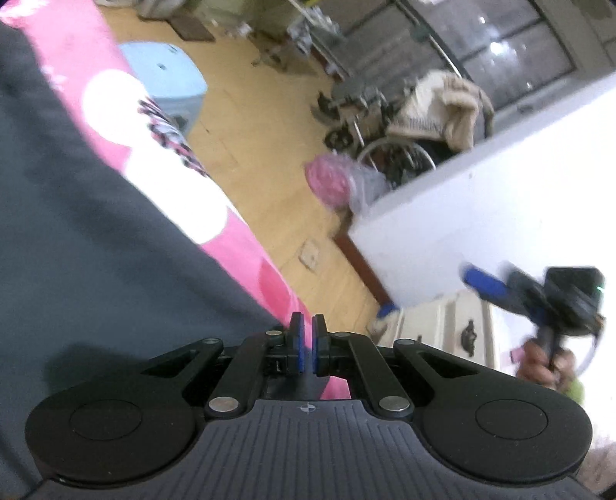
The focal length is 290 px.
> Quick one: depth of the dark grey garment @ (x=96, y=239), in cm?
12.9
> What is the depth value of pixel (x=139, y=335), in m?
0.132
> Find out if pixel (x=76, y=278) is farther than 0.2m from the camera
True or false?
False.
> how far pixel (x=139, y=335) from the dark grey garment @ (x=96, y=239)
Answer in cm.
5.8
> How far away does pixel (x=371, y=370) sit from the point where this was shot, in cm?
7.7
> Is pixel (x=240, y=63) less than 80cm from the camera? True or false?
False.
